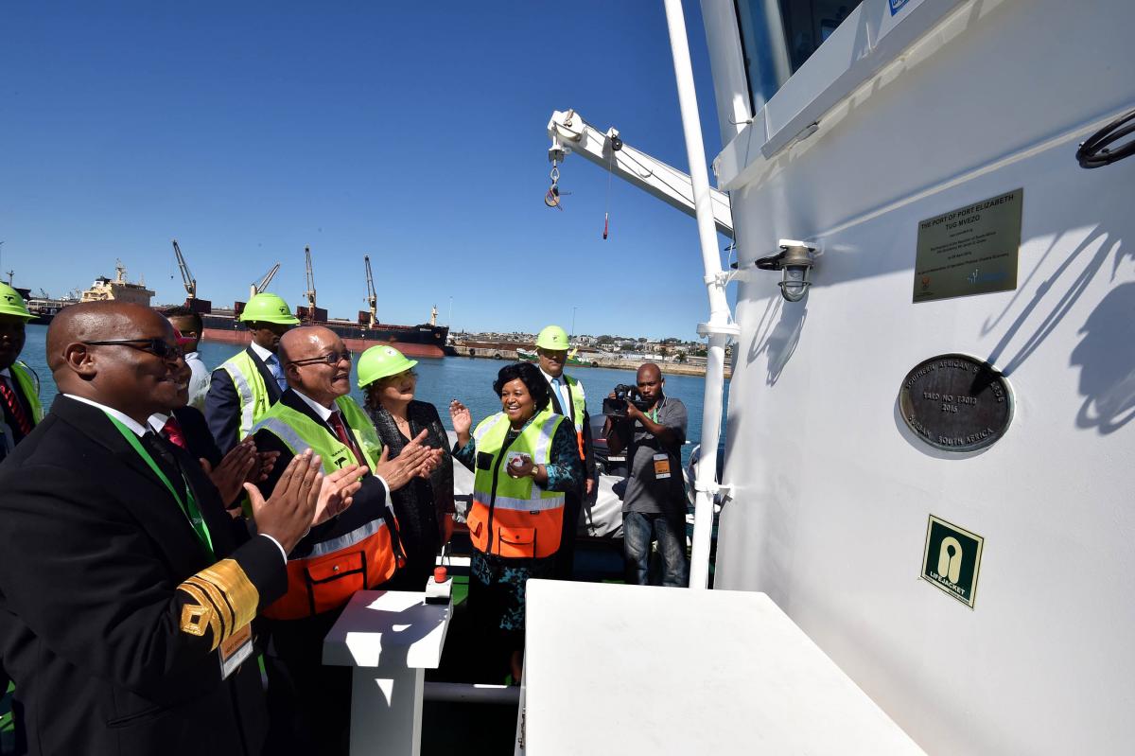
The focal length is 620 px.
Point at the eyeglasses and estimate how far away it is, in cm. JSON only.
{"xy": [144, 346], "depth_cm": 104.1}
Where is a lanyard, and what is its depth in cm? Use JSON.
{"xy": [182, 503], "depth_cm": 104.4}
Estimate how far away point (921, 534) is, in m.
1.051
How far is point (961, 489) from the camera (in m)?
1.026
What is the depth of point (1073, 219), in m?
0.973
